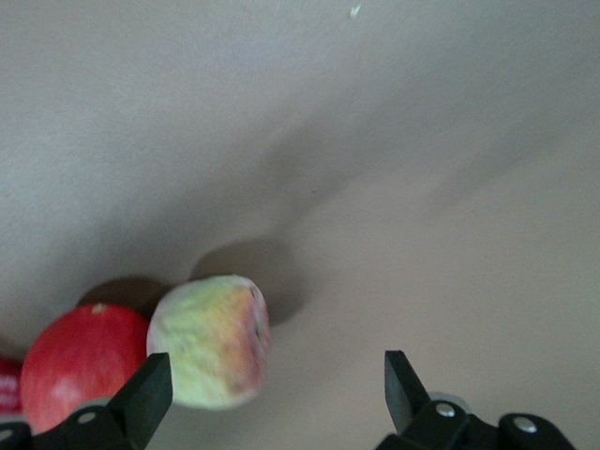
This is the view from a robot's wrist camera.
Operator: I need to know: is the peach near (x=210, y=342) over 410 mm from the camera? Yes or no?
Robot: no
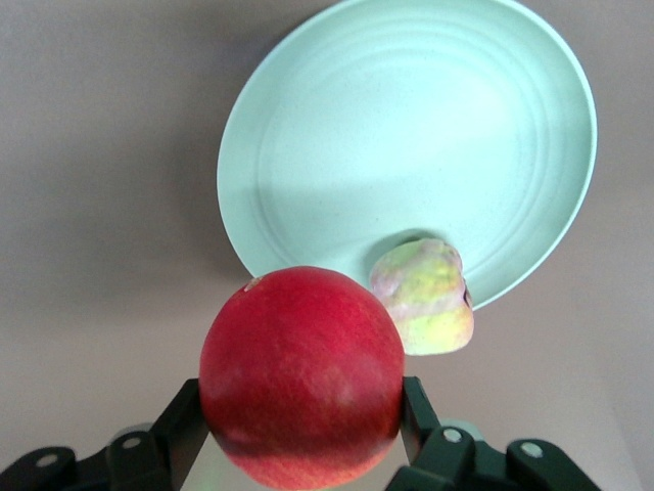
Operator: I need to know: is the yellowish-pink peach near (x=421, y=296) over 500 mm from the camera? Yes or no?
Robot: no
